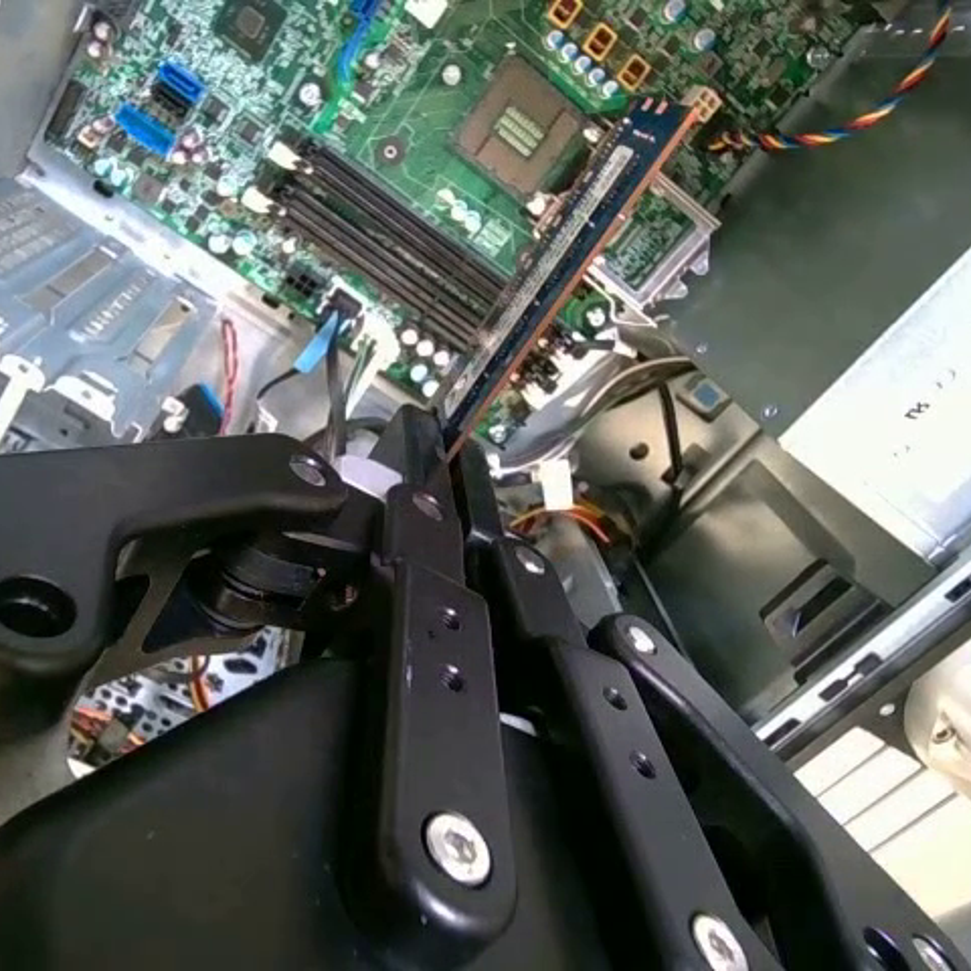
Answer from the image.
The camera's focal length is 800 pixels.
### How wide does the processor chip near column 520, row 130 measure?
4.1 centimetres

